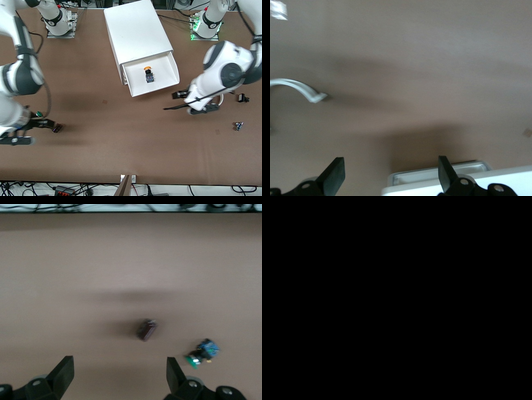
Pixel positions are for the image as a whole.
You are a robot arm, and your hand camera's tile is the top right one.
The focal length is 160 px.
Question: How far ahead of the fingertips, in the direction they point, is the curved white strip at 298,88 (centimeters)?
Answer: Roughly 19.3 cm

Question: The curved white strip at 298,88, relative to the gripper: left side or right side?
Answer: Left

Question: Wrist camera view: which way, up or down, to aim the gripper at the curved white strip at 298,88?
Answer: Up

